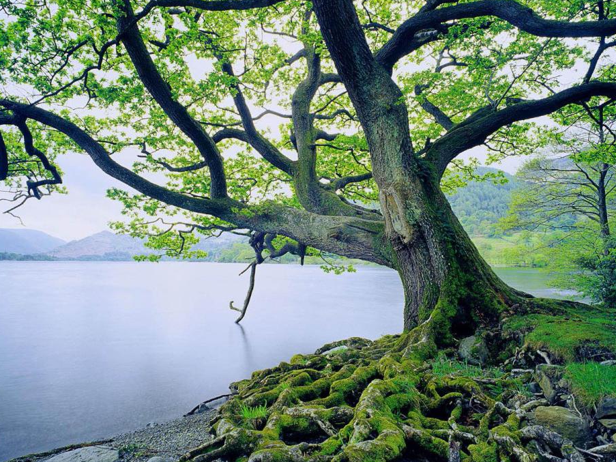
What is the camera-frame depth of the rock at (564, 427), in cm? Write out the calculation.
Edge pixels: (532, 411), (590, 438)
True size parallel to the image plane ≈ 40.4 cm
Size in pixels = √((590 − 532)² + (438 − 411)²) = 64 px
Focal length ≈ 330 px
Depth = focal length × true size / size in pixels = 330 × 40.4 / 64 = 208.3 cm
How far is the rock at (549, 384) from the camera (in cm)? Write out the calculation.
Edge pixels: (540, 365), (556, 403)
True size parallel to the image plane ≈ 34.0 cm
Size in pixels = √((556 − 540)² + (403 − 365)²) = 41 px
Depth = focal length × true size / size in pixels = 330 × 34.0 / 41 = 273.7 cm
